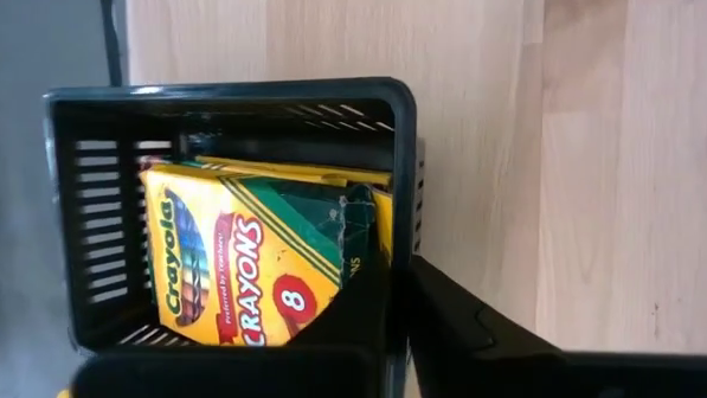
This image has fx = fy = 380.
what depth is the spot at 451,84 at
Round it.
Its depth is about 32 centimeters.

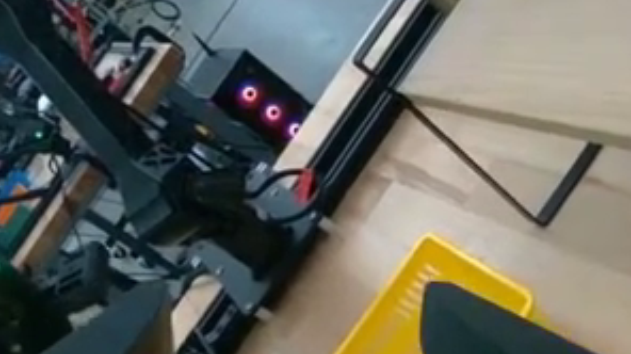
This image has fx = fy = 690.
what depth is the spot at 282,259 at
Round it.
Its depth is about 67 centimeters.

